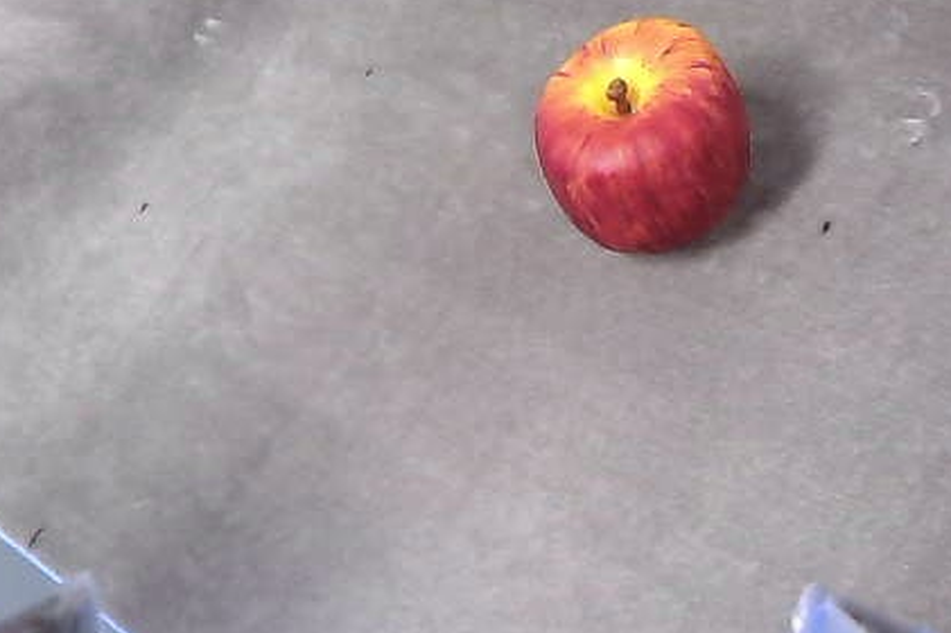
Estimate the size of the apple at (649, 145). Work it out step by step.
Physical size ~ 7.4 cm
Opposite edges: (583, 46), (706, 231)
Apparent size = sqrt((706 - 583)**2 + (231 - 46)**2) = 222 px
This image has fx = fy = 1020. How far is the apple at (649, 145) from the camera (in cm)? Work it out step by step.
Depth = focal length * physical size / apparent size = 1020 * 7.4 / 222 = 34.0 cm
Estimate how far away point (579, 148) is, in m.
0.328
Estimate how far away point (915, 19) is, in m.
0.374
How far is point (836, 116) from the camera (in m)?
0.371
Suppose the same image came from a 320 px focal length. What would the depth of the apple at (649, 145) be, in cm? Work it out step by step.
Depth = focal length * physical size / apparent size = 320 * 7.4 / 222 = 10.7 cm
